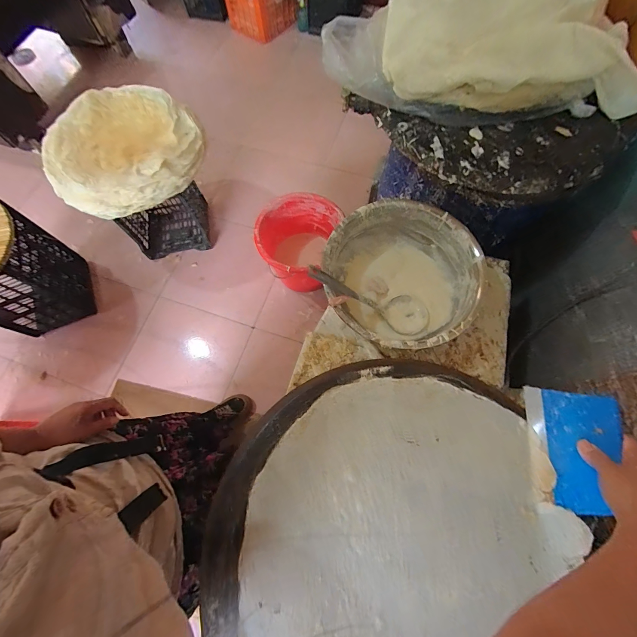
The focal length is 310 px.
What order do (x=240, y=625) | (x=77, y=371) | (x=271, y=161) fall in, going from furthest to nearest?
(x=271, y=161) → (x=77, y=371) → (x=240, y=625)

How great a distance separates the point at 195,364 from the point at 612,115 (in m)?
1.603

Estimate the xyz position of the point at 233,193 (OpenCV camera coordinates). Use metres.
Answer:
(-0.479, -0.705, 1.745)

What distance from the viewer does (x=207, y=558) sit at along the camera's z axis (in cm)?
42.2

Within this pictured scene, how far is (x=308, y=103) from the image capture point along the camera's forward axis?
1.848m

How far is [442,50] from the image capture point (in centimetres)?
67.5

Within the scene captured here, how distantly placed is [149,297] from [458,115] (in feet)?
4.807

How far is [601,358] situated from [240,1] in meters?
2.726

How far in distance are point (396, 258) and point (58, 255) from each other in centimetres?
145.9

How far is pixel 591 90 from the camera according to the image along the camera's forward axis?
669mm

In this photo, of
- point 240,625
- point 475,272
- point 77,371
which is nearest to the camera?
point 240,625

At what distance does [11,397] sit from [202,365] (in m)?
0.747

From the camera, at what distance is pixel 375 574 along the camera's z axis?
1.321 feet

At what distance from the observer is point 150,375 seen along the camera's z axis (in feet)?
4.706

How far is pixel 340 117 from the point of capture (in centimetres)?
162.4

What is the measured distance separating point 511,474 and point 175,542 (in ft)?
1.747

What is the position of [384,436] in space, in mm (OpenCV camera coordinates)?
(98, 174, 455)

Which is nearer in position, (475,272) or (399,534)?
(399,534)

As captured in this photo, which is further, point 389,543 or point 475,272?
point 475,272

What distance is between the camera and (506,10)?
73.7 cm

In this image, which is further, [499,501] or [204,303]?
[204,303]

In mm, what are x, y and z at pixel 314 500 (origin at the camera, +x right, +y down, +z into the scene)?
(-5, 255, 432)

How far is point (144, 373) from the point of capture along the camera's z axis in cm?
144.1
